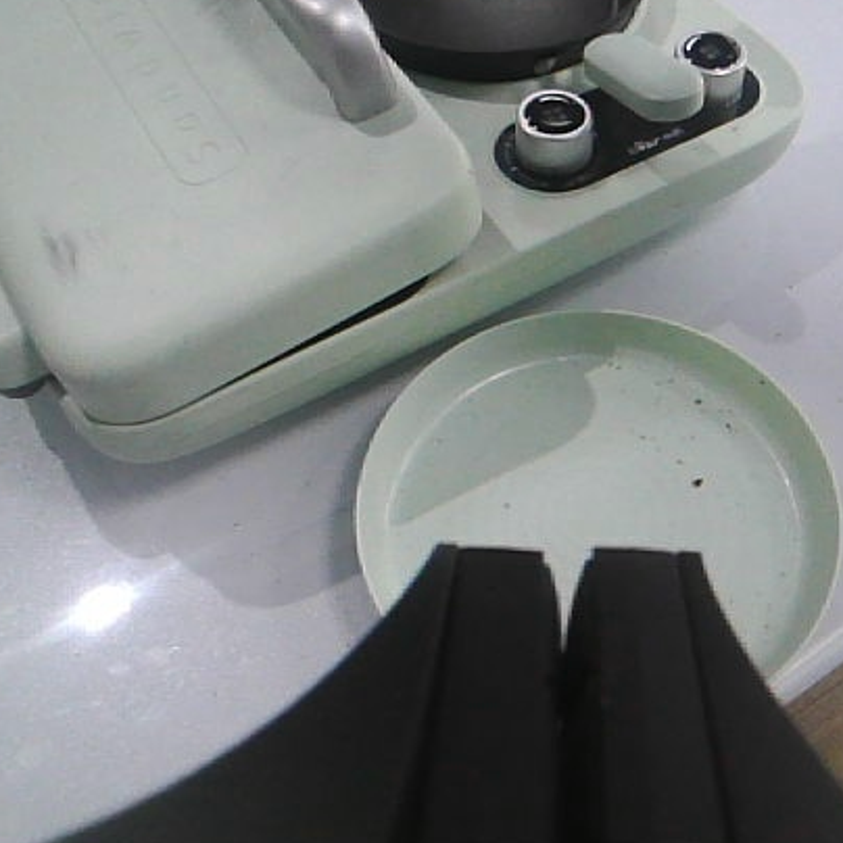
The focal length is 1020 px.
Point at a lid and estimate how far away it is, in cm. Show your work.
Position in the image: (564, 435)
Opposite edges: (375, 439), (838, 517)
Apparent size = √((838 - 375)² + (517 - 439)²) = 470 px
True size ≈ 18.4 cm
Depth = focal length · true size / apparent size = 1020 · 18.4 / 470 = 39.9 cm
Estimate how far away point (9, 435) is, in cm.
42.3
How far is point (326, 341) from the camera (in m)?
0.380
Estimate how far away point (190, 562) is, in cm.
39.2
